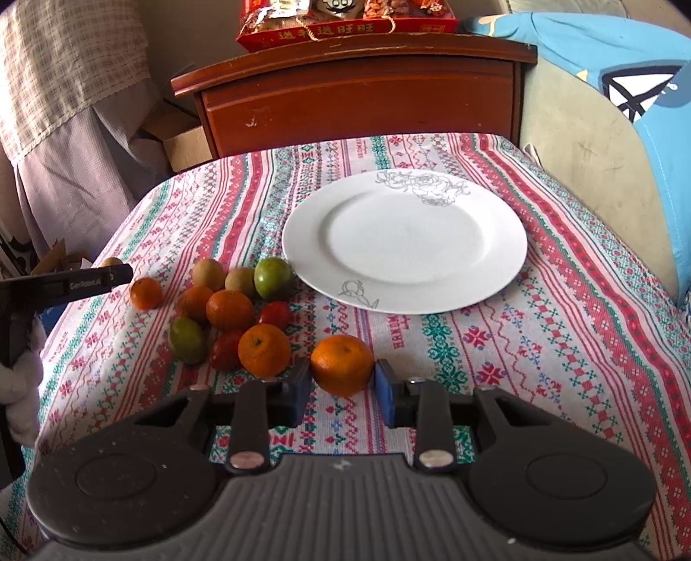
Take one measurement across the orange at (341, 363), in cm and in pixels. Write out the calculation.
Actual span ≈ 2.8 cm
Edges: (336, 396), (346, 335)
Span in pixels = sqrt((346 - 336)^2 + (396 - 335)^2) = 62 px
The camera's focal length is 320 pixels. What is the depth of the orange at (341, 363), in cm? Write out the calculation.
Depth = focal length * actual span / span in pixels = 320 * 2.8 / 62 = 14.5 cm
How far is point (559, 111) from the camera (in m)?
0.285
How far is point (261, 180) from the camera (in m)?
0.388
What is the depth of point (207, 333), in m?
0.217
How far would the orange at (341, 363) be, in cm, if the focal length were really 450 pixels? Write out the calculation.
Depth = focal length * actual span / span in pixels = 450 * 2.8 / 62 = 20.3 cm
